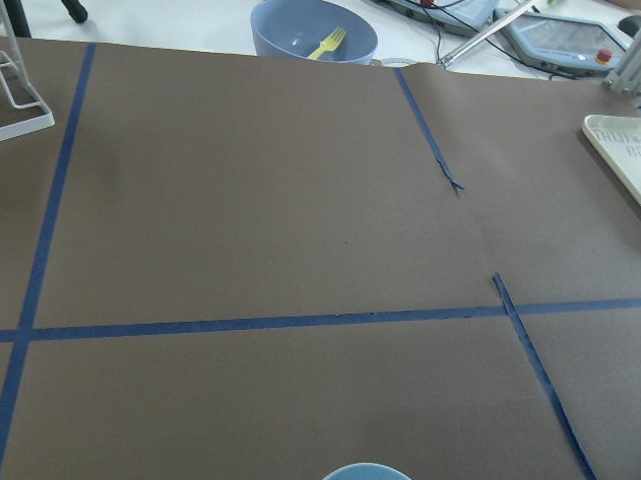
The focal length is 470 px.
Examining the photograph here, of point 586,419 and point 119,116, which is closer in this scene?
point 586,419

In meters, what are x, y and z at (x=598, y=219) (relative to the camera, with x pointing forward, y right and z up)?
(0.545, 0.321, 0.023)

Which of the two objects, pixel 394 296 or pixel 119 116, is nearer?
pixel 394 296

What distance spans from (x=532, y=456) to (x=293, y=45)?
64.9cm

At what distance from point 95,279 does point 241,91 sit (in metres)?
0.30

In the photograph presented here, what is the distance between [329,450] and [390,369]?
80 millimetres

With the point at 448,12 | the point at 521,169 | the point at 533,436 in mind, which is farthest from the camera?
the point at 448,12

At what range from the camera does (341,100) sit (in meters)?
0.60

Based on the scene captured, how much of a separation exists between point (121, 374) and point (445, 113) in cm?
49.9

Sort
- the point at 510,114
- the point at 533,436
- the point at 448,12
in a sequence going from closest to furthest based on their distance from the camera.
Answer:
the point at 533,436 → the point at 510,114 → the point at 448,12

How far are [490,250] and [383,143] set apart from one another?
17.6 centimetres

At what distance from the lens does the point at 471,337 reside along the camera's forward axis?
0.41 m

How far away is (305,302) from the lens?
15.63 inches

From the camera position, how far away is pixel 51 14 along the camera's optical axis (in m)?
0.77

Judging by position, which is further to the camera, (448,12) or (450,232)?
(448,12)

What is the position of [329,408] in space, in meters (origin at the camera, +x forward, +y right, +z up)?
(0.344, 0.007, -0.123)

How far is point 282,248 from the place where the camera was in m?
0.43

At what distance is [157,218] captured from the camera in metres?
0.42

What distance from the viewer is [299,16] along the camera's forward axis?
76.8cm

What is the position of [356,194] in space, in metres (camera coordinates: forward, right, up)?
(0.494, 0.037, 0.048)

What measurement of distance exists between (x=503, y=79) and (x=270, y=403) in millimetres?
605

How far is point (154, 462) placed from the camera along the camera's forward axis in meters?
0.30

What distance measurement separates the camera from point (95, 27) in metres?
0.77
